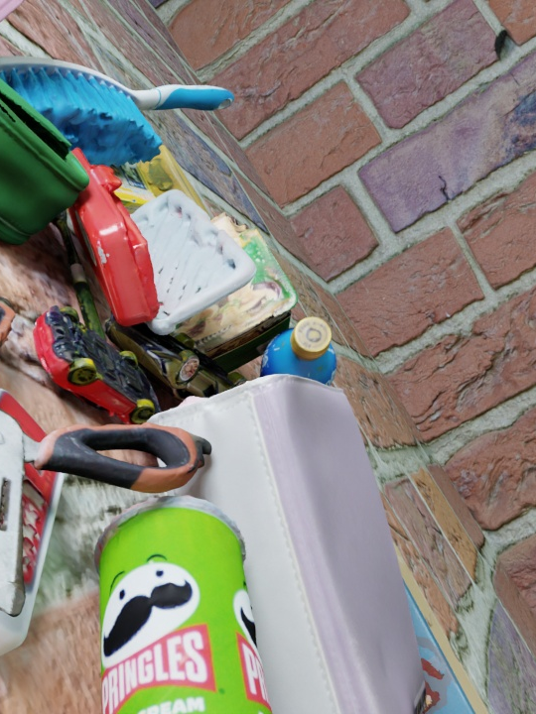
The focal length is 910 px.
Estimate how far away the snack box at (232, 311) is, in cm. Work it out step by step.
Endpoints: (257, 229), (186, 343)
True size ≈ 12.1 cm
Size in the image = √((257 − 186)² + (343 − 229)²) = 134 px
Depth = focal length × true size / size in the image = 910 × 12.1 / 134 = 82.2 cm
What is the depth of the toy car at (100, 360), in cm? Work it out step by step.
Endpoints: (35, 322), (158, 411)
True size ≈ 9.1 cm
Size in the image = √((158 − 35)² + (411 − 322)²) = 152 px
Depth = focal length × true size / size in the image = 910 × 9.1 / 152 = 54.5 cm
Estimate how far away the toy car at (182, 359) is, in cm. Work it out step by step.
Endpoints: (105, 323), (227, 390)
True size ≈ 10.1 cm
Size in the image = √((227 − 105)² + (390 − 323)²) = 139 px
Depth = focal length × true size / size in the image = 910 × 10.1 / 139 = 66.1 cm
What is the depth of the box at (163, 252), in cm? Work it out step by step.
Endpoints: (73, 151), (226, 295)
True size ≈ 14.9 cm
Size in the image = √((226 − 73)² + (295 − 151)²) = 210 px
Depth = focal length × true size / size in the image = 910 × 14.9 / 210 = 64.6 cm
